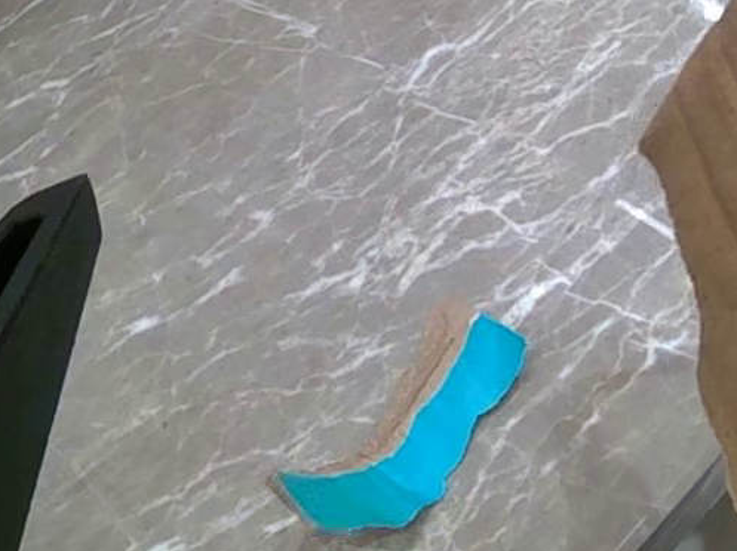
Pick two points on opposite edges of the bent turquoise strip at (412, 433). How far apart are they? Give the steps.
Physical size ≈ 9.9 cm
Edge pixels: (316, 529), (517, 332)
Size in pixels = √((517 - 316)² + (529 - 332)²) = 281 px
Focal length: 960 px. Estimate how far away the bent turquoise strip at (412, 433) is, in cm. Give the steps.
Depth = focal length · physical size / size in pixels = 960 · 9.9 / 281 = 33.8 cm
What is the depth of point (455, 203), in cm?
40.1
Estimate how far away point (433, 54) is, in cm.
45.5
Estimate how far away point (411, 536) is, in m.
0.33
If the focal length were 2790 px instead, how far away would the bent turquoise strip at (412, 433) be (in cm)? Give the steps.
Depth = focal length · physical size / size in pixels = 2790 · 9.9 / 281 = 98.3 cm
